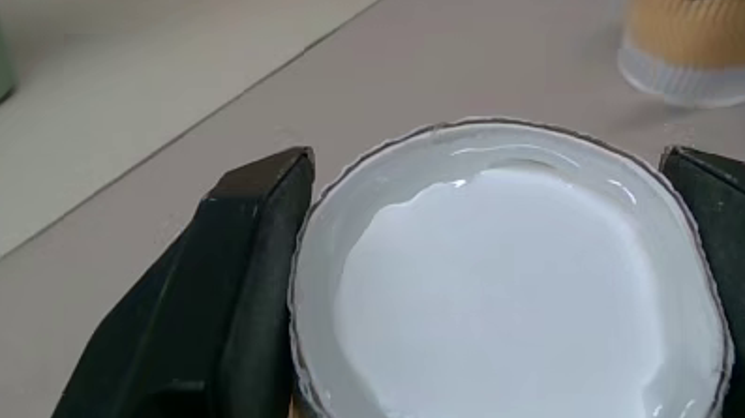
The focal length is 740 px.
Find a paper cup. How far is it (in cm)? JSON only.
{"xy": [513, 349], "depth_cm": 7.6}
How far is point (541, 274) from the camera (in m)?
0.08
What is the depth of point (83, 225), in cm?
27.5
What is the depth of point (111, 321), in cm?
6.6
